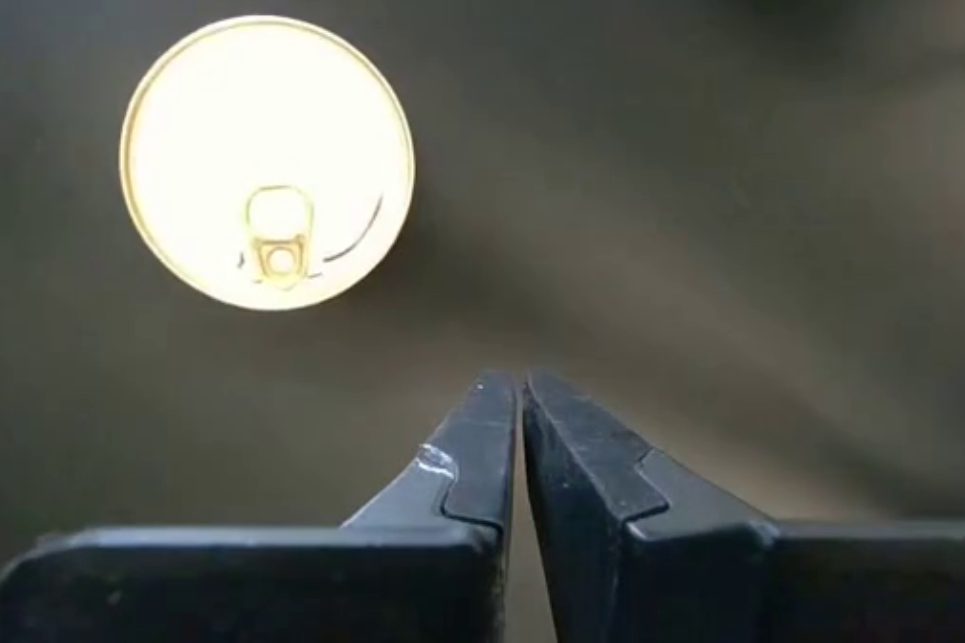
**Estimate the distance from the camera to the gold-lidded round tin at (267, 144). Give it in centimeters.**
19.2

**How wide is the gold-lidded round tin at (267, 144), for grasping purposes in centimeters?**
8.9

